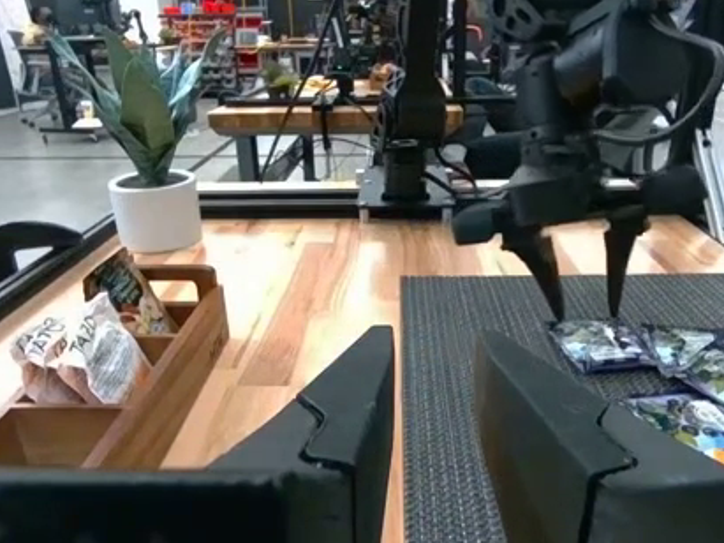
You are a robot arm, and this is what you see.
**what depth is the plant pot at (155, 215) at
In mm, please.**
The plant pot at (155, 215) sits about 671 mm away.

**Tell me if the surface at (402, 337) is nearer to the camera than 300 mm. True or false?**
false

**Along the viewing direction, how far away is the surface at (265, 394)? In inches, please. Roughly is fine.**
Somewhere near 16 in.

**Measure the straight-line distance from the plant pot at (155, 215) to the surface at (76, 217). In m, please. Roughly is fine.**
Estimated: 2.61 m.

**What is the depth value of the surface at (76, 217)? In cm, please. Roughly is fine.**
It's about 297 cm away.

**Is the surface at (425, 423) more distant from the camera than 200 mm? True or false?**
true

